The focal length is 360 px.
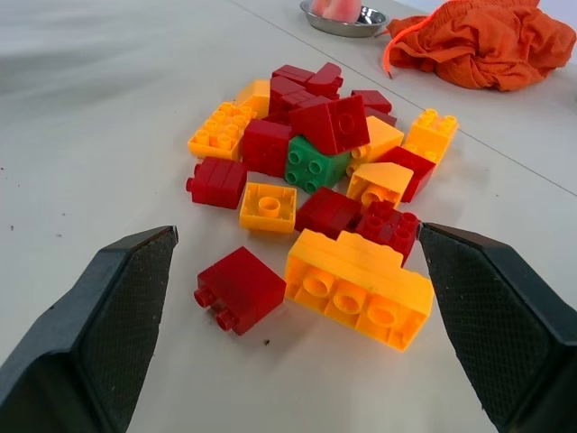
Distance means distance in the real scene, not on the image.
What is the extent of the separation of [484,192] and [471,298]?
0.715ft

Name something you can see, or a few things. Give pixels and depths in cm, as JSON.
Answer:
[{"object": "green block", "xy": [315, 167], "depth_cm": 22.3}]

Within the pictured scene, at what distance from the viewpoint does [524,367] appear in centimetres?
6.2

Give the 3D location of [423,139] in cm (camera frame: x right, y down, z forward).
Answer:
(10.3, -5.6, 26.2)

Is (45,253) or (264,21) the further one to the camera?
(264,21)

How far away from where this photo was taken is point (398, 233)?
0.185m

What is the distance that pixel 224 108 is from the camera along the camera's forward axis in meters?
0.262

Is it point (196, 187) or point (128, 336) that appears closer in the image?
point (128, 336)

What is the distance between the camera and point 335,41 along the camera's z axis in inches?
18.76

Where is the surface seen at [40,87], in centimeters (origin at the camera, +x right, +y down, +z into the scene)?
(-20.7, -10.9, 30.0)

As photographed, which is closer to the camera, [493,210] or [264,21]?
[493,210]

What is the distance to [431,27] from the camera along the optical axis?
0.421 meters

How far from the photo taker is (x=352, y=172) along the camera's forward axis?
9.66 inches

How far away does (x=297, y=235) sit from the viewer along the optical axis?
0.675 ft

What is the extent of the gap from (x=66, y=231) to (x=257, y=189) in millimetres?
106

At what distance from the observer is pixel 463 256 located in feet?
0.260

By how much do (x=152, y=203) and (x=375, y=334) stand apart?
144 millimetres

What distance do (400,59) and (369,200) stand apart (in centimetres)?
30.4
